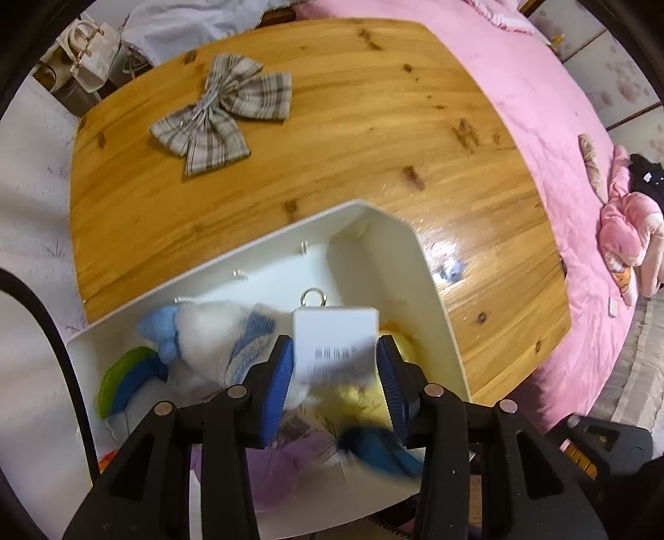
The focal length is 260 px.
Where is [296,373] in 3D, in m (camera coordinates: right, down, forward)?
(-0.016, 0.041, 0.104)

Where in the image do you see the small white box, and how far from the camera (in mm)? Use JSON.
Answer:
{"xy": [335, 341], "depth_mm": 104}

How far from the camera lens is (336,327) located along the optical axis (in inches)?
4.16

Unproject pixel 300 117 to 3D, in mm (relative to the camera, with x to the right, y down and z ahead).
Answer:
(-40, -193, 261)

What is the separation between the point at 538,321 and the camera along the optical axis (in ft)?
0.945

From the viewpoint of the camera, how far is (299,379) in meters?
0.104

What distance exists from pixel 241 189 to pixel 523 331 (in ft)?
1.332

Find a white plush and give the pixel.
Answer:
[216,337]

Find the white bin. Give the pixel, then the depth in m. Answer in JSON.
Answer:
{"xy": [386, 258], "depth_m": 0.209}

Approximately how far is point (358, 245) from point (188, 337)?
0.560ft

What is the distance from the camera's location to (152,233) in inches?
9.08

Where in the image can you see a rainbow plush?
(125, 374)

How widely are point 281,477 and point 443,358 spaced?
0.532 feet

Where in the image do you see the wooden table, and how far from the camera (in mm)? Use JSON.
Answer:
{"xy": [374, 125], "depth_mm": 272}

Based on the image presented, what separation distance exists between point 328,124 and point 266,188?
110 mm

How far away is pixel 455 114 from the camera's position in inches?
11.49

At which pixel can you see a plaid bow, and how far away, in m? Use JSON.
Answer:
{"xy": [220, 116], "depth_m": 0.228}

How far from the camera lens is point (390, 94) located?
28.0 centimetres

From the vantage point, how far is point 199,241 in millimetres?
237

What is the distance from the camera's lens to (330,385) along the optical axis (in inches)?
4.00
